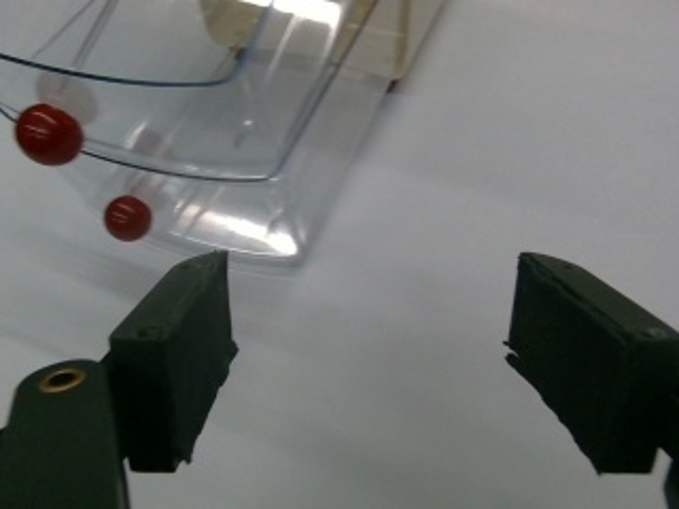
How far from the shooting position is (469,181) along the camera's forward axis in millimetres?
226

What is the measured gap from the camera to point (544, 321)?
8.6 centimetres

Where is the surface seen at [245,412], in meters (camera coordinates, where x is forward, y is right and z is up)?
(0.164, -0.034, -0.056)

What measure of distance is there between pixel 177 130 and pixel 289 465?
188 millimetres

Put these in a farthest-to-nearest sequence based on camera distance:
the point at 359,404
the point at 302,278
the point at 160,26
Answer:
the point at 160,26
the point at 302,278
the point at 359,404

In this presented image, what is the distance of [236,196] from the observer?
22.4 cm

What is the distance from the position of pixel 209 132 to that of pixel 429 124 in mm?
121

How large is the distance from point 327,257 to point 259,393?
64mm

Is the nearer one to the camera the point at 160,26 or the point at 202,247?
the point at 202,247

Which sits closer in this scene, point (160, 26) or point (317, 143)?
point (317, 143)

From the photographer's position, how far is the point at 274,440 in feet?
0.517

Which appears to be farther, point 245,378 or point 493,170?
point 493,170

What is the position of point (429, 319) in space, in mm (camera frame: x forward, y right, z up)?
(184, 36, -26)

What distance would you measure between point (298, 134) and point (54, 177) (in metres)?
0.128

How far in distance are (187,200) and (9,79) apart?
7.04 inches

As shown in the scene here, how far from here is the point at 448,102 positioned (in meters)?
0.263

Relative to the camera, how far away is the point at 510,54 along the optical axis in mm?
293

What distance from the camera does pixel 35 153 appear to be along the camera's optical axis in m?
0.134

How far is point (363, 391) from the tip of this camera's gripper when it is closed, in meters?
0.069

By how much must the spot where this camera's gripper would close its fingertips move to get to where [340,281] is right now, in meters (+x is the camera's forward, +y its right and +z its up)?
(0.081, -0.007, -0.005)

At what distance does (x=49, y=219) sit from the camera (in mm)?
218

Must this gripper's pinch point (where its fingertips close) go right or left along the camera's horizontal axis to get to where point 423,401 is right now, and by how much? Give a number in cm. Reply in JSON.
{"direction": "right", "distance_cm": 2.2}

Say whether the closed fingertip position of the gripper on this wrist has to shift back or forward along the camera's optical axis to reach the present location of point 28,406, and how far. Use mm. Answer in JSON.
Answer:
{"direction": "back", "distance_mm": 55}

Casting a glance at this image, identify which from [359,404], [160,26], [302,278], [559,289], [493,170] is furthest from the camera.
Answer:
[160,26]

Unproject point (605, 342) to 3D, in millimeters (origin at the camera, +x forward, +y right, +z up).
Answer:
(69, 40, -13)

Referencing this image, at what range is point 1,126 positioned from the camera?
26.3 centimetres

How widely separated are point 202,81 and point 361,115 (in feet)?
0.345
